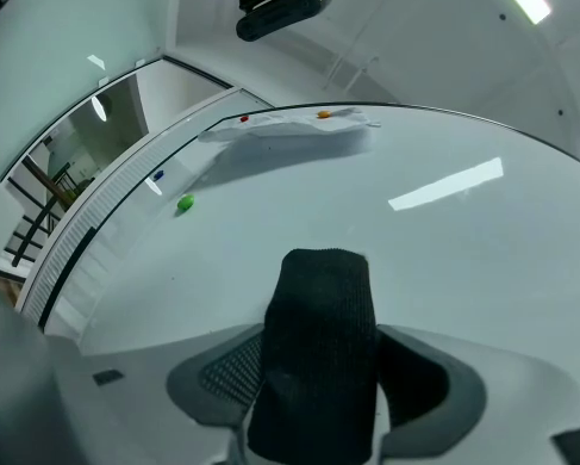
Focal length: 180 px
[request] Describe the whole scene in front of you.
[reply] You are facing a wide, glossy white surface that reflects a bright light. Toward its far side are a white sheet-like item and a few small, brightly coloured objects, while your gripper and a dark ribbed object fill the foreground. Beyond the surface is an indoor space with pale walls and some dark furniture or railing on the left.
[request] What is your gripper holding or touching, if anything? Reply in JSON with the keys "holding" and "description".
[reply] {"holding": true, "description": "a dark, ribbed object between the gripper's fingers"}
[request] What's the depth of pixel (315, 235) in this frame, in centimeters?
[reply] 15.1 cm
[request] I want the one farther from the camera, the spot @ (485, 259) or the spot @ (185, 206).
[reply] the spot @ (185, 206)
[request] Is pixel (211, 283) located more distant from the camera compared to pixel (399, 110)? (yes/no)
[reply] no
[request] Can you measure pixel (331, 80) to the spot @ (485, 259), in centimeters?
[reply] 236.0 cm
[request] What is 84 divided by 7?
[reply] 84 divided by 7 is 12.
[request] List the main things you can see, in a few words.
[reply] White surface, small coloured objects, white sheet-like item, dark ribbed object, gripper fingers
